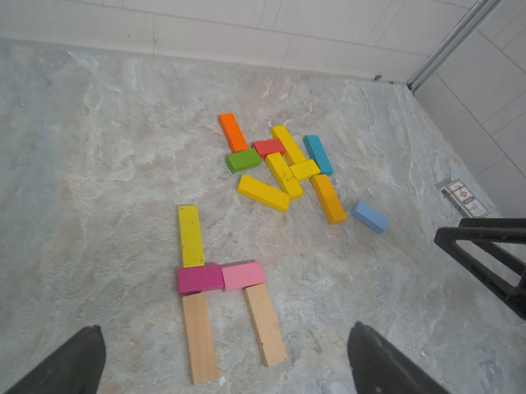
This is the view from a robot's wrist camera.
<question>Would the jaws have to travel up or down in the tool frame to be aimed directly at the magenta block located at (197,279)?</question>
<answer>down</answer>
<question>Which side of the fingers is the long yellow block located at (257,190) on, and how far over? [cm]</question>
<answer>right: 4.9</answer>
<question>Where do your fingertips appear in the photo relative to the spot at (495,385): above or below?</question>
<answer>Above</answer>
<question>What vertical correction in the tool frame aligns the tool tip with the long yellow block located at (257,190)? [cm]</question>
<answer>down: 11.5</answer>
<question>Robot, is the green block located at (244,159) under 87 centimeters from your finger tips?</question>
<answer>Yes</answer>
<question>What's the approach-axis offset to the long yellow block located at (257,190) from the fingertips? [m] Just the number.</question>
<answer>0.318</answer>
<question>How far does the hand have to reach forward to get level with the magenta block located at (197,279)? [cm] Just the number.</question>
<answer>19.0</answer>
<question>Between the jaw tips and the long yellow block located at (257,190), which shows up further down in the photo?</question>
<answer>The jaw tips</answer>
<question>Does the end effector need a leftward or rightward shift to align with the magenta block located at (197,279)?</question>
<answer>left</answer>
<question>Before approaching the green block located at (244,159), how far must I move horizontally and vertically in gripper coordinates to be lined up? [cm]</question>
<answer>right: 2.9, down: 8.2</answer>
